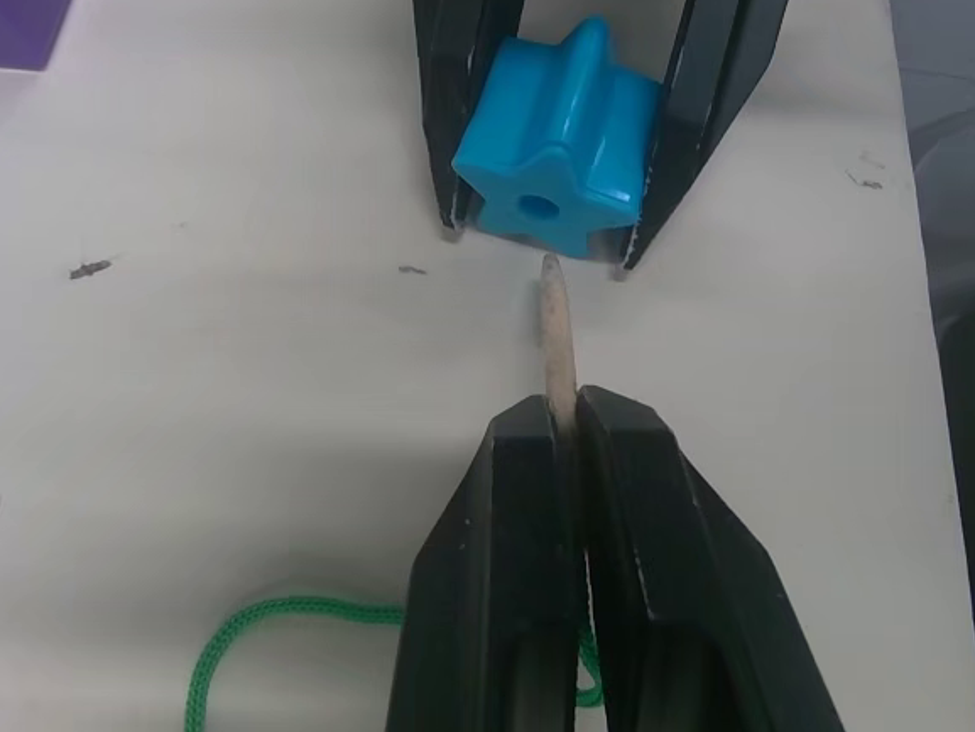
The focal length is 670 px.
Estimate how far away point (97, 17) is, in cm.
14.6
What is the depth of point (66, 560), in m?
0.109
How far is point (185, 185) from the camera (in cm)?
13.3
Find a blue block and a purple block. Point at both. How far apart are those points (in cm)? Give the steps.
Blue block: pixel (560, 136), depth: about 10.4 cm
Purple block: pixel (14, 10), depth: about 12.9 cm
Gap across the image: about 11.0 cm
Depth gap = 12.9 - 10.4 = 2.5 cm
Straight-line distance = sqrt(gap across the image^2 + depth gap^2) = sqrt(11.0^2 + 2.5^2) = 11.3 cm
